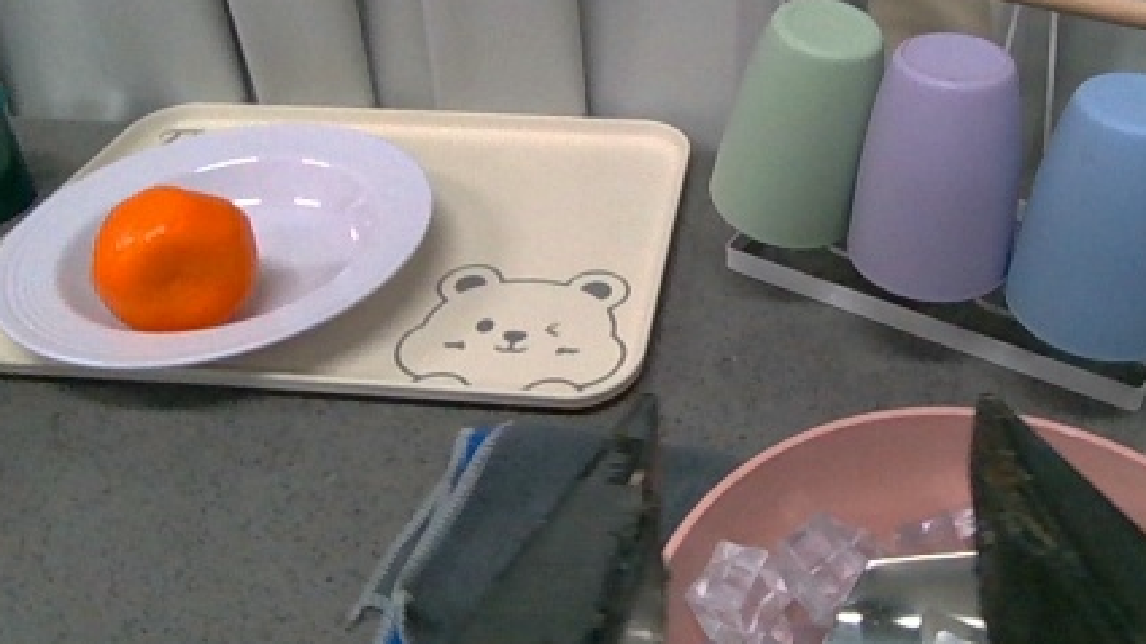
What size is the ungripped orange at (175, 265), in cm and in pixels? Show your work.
True size ~ 7.1 cm
Edges: (175, 187), (175, 330)
Apparent size = 330 - 187 = 143 px
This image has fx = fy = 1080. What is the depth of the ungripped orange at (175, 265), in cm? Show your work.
Depth = focal length * true size / apparent size = 1080 * 7.1 / 143 = 53.6 cm
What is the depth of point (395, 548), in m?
0.438
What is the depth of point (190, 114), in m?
0.749
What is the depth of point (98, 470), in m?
0.479
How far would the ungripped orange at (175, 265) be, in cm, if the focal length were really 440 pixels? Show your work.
Depth = focal length * true size / apparent size = 440 * 7.1 / 143 = 21.8 cm
